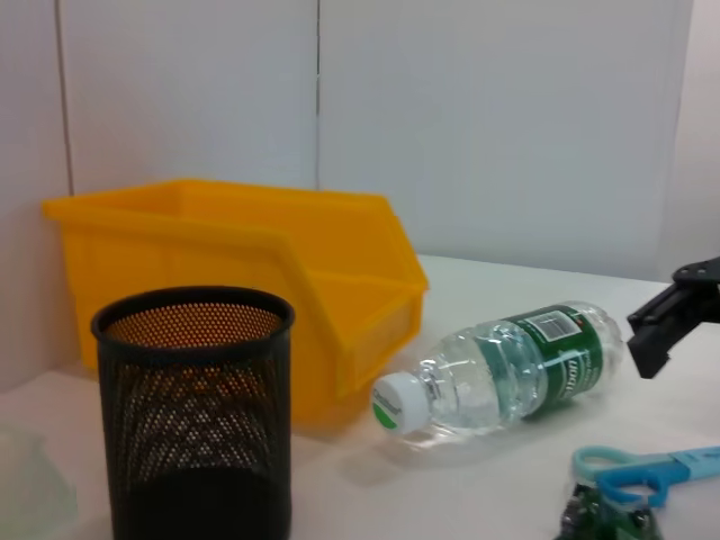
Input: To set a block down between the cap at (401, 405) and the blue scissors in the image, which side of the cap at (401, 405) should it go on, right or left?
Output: right
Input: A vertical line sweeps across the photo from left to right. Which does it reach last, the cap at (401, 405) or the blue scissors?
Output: the blue scissors
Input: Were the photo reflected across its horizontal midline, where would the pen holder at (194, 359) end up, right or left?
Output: left
